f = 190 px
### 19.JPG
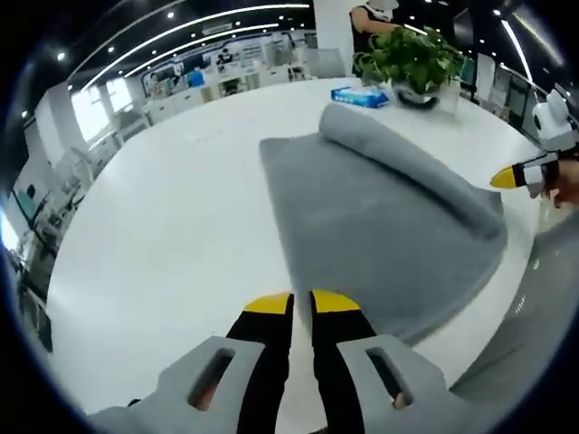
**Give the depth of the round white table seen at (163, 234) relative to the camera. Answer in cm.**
21.1 centimetres

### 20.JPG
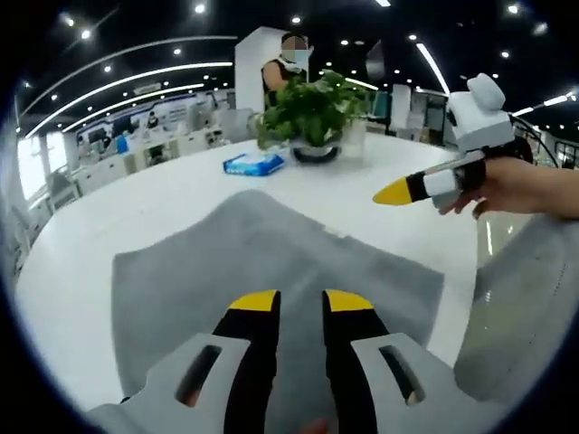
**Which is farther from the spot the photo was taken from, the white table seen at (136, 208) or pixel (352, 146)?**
pixel (352, 146)

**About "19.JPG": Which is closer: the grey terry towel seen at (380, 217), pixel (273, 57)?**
the grey terry towel seen at (380, 217)

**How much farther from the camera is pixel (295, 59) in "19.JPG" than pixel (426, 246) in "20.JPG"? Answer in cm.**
235.7 centimetres

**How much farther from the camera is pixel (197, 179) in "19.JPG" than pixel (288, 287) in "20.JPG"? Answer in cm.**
10.1 centimetres

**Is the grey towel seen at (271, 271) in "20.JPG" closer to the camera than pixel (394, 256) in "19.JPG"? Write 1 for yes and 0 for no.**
0

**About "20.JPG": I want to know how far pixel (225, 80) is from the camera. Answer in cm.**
443.8 centimetres

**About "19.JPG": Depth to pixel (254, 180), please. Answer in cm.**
26.9 centimetres

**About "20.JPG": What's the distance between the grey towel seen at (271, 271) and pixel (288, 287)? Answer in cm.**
2.6 centimetres

